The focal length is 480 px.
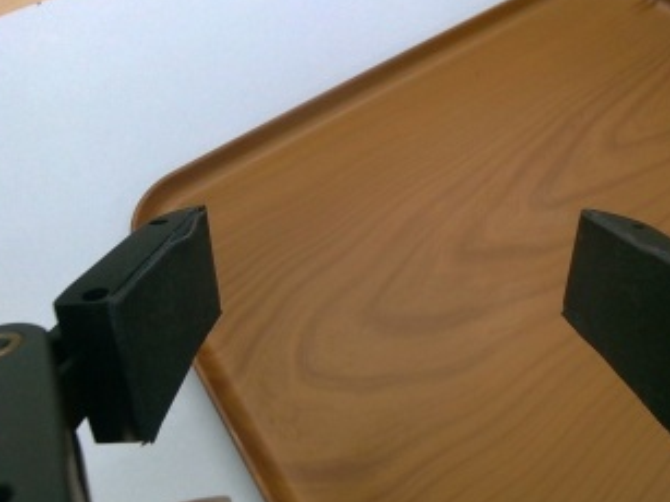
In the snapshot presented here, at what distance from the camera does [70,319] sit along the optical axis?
73mm

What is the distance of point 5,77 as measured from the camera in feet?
1.054

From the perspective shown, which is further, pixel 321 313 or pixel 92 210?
pixel 92 210

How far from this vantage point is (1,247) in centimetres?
25.5

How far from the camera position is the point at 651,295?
81 mm

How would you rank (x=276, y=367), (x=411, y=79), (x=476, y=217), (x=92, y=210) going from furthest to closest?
(x=411, y=79) > (x=92, y=210) > (x=476, y=217) > (x=276, y=367)

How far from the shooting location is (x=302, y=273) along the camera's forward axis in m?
0.230

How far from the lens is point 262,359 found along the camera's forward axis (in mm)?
212

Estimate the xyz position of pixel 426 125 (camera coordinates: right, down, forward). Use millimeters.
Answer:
(53, -72, 270)

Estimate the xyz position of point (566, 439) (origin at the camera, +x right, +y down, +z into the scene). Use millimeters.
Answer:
(93, 76, 185)

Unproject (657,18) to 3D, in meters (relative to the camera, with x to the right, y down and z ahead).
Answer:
(0.216, -0.155, 0.301)

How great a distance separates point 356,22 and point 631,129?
189 millimetres

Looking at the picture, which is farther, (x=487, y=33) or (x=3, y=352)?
(x=487, y=33)

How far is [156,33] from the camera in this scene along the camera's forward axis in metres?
0.333

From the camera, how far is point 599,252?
9.5cm

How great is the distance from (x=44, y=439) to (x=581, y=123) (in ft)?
0.939

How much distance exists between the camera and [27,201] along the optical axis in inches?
10.57

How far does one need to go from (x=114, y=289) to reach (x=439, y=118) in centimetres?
23.3

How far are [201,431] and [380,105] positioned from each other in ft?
0.650

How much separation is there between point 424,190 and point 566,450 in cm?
13.6

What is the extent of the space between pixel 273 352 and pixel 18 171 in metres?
0.192

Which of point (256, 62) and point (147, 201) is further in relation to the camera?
point (256, 62)

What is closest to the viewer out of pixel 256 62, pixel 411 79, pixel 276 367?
pixel 276 367
